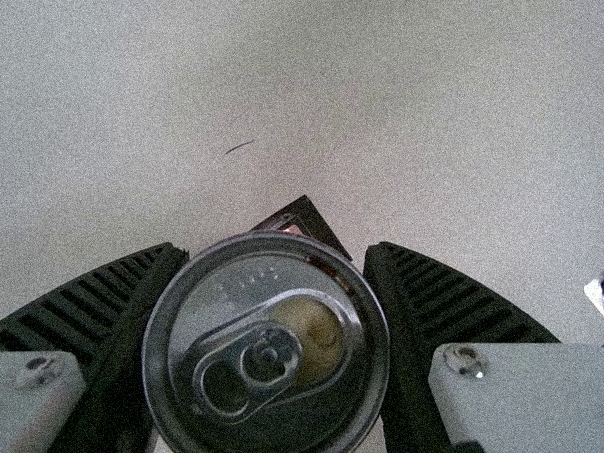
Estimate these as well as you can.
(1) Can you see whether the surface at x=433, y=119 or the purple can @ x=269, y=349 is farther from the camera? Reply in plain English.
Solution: Ranking the surface at x=433, y=119 and the purple can @ x=269, y=349 by depth, the farther comes out as the surface at x=433, y=119.
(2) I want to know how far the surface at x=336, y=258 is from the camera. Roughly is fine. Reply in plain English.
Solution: The estimated depth of the surface at x=336, y=258 from the camera is 10 cm.
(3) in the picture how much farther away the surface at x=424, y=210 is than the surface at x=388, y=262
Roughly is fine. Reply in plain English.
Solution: From the viewpoint, the surface at x=424, y=210 is farther than the surface at x=388, y=262 by approximately 16 cm.
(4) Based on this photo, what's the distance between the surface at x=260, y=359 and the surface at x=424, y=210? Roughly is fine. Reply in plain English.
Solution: The distance of the surface at x=260, y=359 from the surface at x=424, y=210 is about 22 cm.
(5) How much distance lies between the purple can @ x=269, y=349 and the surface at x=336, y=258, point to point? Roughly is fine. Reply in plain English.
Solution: distance from the purple can @ x=269, y=349 to the surface at x=336, y=258 is roughly 3 cm
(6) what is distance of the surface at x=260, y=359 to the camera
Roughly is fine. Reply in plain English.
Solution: The photo places the surface at x=260, y=359 at a depth of 9 cm.
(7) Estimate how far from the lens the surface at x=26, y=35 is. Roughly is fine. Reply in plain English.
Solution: The surface at x=26, y=35 has a depth from the camera of 27 cm.
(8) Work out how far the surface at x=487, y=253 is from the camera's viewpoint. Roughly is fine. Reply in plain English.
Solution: The photo places the surface at x=487, y=253 at a depth of 27 cm.
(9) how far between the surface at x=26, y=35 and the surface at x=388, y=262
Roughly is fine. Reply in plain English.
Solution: The distance from the surface at x=26, y=35 to the surface at x=388, y=262 is 31 cm.
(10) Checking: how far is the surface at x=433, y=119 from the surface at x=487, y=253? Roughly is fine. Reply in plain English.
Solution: The surface at x=487, y=253 lies at a distance from the surface at x=433, y=119 of about 11 cm.
